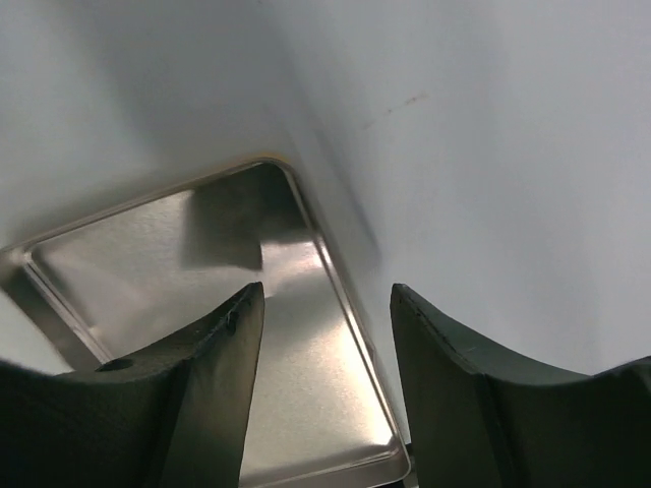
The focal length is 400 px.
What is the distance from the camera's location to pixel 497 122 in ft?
0.463

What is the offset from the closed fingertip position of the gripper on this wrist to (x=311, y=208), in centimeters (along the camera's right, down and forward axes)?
(-0.6, -3.1, 0.2)

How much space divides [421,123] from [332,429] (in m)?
0.166

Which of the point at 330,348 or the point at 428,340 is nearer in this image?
the point at 428,340

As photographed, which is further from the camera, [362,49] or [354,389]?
[354,389]

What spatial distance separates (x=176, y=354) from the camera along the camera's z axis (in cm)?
8.4

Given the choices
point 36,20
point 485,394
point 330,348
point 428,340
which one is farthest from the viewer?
point 330,348

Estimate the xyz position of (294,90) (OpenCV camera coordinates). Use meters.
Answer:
(-0.012, -0.051, 0.131)

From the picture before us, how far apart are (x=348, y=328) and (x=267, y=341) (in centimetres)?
3.8

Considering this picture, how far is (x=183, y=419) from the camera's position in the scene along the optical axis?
67 millimetres

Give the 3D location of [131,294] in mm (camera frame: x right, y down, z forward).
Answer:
(-83, 20, 165)

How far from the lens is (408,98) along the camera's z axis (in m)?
0.135

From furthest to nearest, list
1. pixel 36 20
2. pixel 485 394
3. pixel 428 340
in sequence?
pixel 36 20 > pixel 428 340 > pixel 485 394

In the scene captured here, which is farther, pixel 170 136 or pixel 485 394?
pixel 170 136

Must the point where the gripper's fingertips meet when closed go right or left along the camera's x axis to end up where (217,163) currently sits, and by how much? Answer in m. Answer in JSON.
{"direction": "left", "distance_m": 0.039}

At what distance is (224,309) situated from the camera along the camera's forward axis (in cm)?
11.6

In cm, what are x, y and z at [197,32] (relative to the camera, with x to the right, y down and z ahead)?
(-4.0, -6.6, 12.1)

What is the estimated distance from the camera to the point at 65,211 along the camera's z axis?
145 mm

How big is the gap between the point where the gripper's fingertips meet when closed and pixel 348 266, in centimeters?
2.0

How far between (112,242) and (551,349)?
0.690 ft

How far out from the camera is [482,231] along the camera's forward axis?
0.163 metres

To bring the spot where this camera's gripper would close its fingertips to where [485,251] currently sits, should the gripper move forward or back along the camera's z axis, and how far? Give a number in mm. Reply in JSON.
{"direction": "forward", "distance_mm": 19}

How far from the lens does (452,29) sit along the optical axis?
4.94 inches

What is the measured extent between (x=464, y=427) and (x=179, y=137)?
12.2 centimetres

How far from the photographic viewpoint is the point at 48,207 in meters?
0.144

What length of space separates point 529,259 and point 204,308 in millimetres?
142

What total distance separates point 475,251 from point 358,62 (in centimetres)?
9.0
